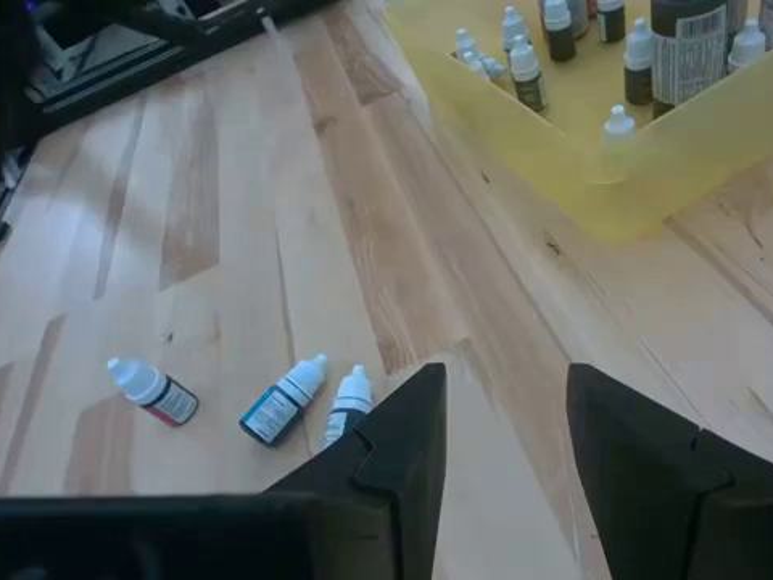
A vertical line sweeps across the photo from left to right. Which does it reach last, the white cap seen at 633,53 or the small whitish food coloring bottle seen at 353,401?
Answer: the white cap
When the gripper slides sideways to push the small whitish food coloring bottle seen at 353,401, which side of the gripper trails, right or left, from the camera's view?
Answer: right
If I nudge the white cap seen at 633,53 horizontally to increase its separation from the gripper, does it move right or left?
Answer: right
